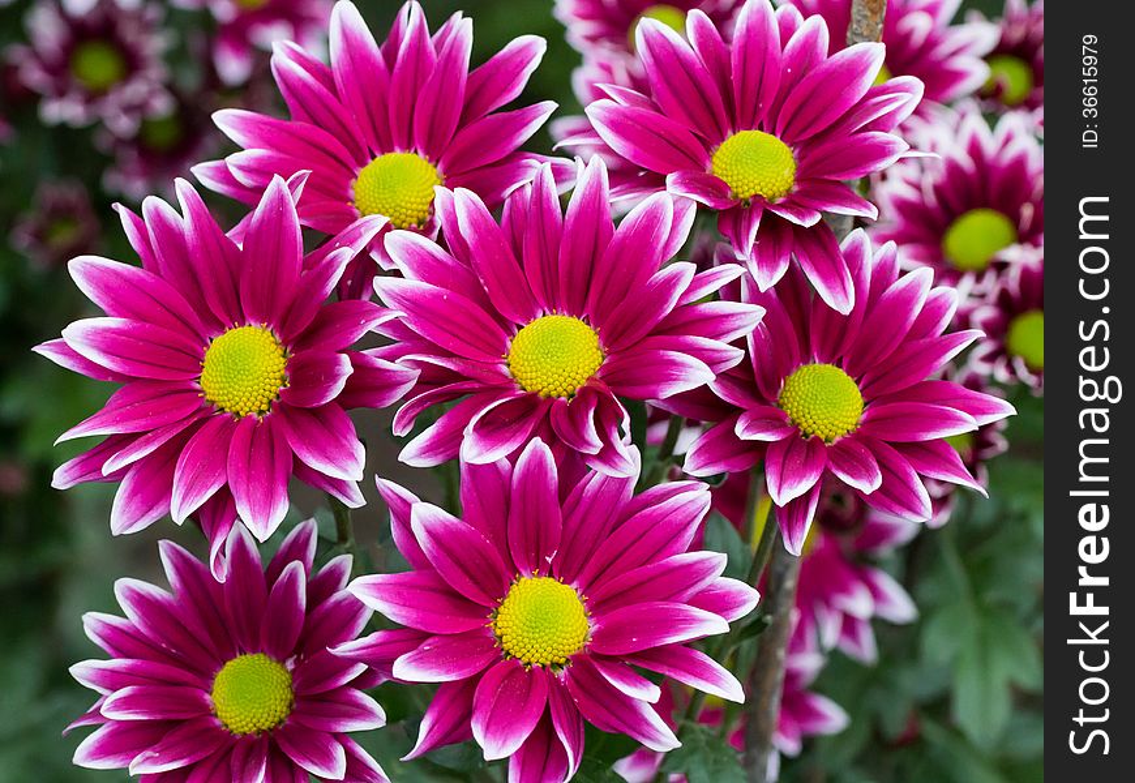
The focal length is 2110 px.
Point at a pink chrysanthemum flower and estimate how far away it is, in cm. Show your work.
Position in the image: (223, 367)
Edges: (179, 521), (278, 179)
Apparent size = √((278 − 179)² + (521 − 179)²) = 356 px
Physical size ≈ 5.7 cm
Depth = focal length × physical size ÷ apparent size = 2110 × 5.7 ÷ 356 = 33.8 cm
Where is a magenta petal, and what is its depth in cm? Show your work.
Position in the image: (534, 510)
Edges: (530, 574), (538, 439)
Apparent size = √((538 − 530)² + (574 − 439)²) = 135 px
Physical size ≈ 2.2 cm
Depth = focal length × physical size ÷ apparent size = 2110 × 2.2 ÷ 135 = 34.4 cm
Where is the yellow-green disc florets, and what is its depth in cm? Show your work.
Position in the image: (542, 621)
Edges: (496, 612), (589, 630)
Apparent size = √((589 − 496)² + (630 − 612)²) = 95 px
Physical size ≈ 1.5 cm
Depth = focal length × physical size ÷ apparent size = 2110 × 1.5 ÷ 95 = 33.3 cm
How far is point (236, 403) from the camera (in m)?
0.34
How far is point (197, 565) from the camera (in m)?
0.36
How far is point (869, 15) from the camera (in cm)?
36.4
